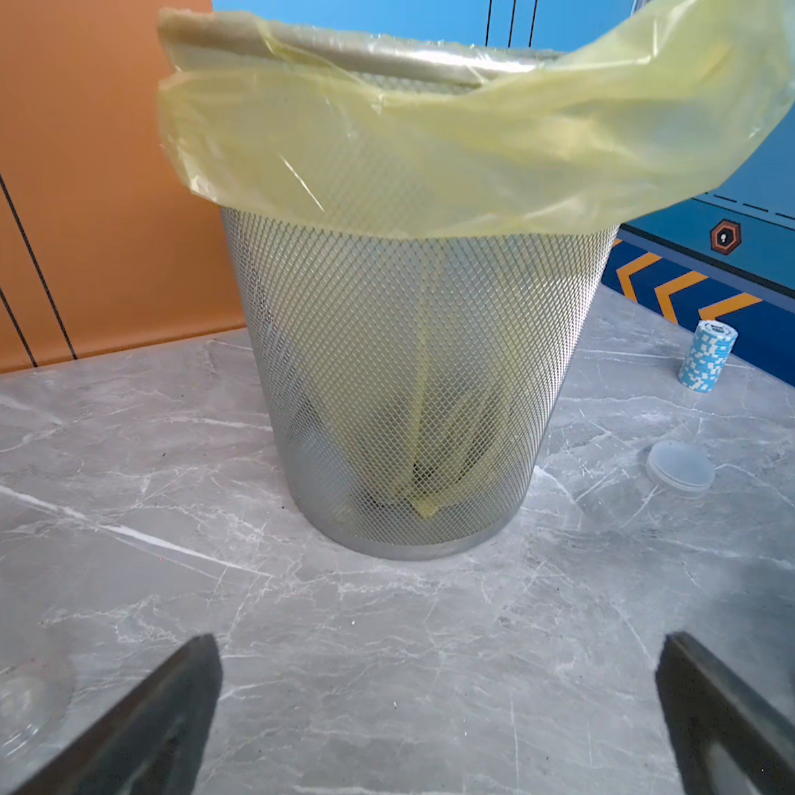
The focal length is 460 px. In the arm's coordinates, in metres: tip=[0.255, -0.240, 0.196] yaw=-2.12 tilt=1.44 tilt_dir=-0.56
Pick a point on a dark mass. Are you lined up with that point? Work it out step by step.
Dark mass: pixel (476, 429)
Spot straight below the gripper: below the image
Offset right in the image: about 0.026 m
Offset up in the image: about 0.162 m
Image right, in the arm's axes = (cos(yaw), sin(yaw)) = (cos(-2.12), sin(-2.12)) = (-0.522, -0.853)
Image up, in the arm's axes = (-sin(yaw), cos(yaw)) = (0.853, -0.522)
Move = offset right * image right + offset up * image up = 0.026 * (-0.522, -0.853) + 0.162 * (0.853, -0.522) = (0.125, -0.107) m
New position = tip + move = (0.255, -0.240) + (0.125, -0.107) = (0.380, -0.347) m
Length of the move = sqrt(0.125^2 + (-0.107)^2) = 0.165 m
Lined up (within 0.02 m)? 0.165 >= 0.02, so no
